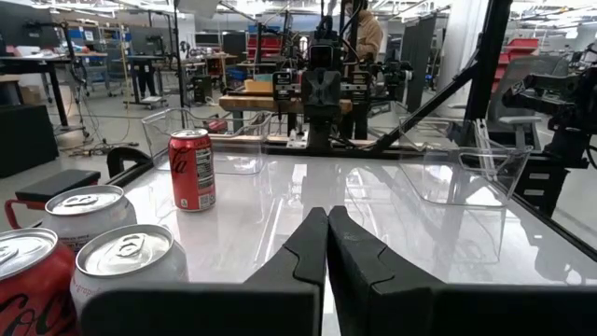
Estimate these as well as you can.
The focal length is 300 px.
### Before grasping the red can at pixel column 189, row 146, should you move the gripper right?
no

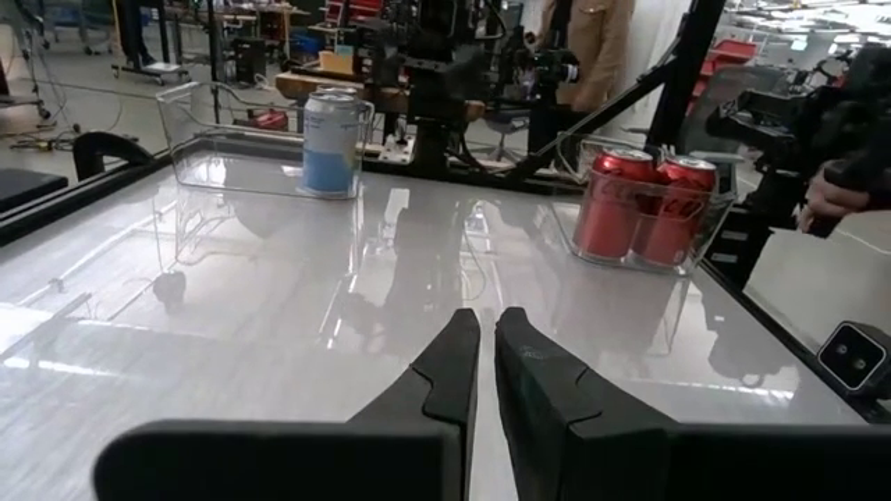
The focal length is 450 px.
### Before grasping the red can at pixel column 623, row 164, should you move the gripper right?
yes

